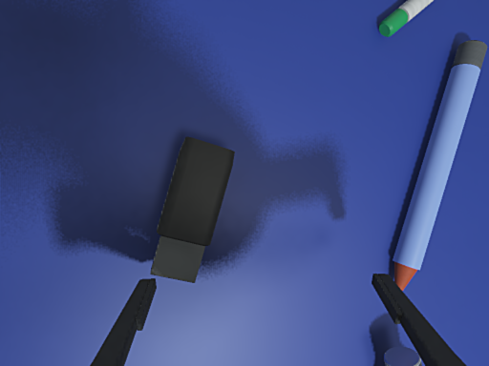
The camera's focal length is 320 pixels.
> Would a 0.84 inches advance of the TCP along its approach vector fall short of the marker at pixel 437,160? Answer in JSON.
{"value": true}
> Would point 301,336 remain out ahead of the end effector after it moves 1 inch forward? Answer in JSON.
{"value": false}
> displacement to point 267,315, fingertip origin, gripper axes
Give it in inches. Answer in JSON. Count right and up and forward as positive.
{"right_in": 0.1, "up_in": -1.3, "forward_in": 0.6}
